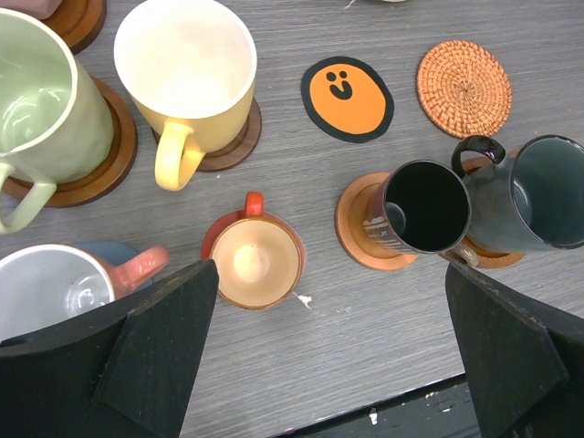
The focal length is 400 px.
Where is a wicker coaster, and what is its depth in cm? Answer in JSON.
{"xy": [464, 91], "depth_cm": 40.0}
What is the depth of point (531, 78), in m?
0.430
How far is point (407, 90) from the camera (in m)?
0.389
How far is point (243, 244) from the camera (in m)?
0.273
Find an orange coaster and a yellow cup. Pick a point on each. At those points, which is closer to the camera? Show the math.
Orange coaster: pixel (376, 257), depth ≈ 34.9 cm
Yellow cup: pixel (185, 52), depth ≈ 26.8 cm
Comparison: 26.8 < 34.9
Closer to the camera: yellow cup
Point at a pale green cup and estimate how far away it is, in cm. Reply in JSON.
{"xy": [37, 102], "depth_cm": 28.8}
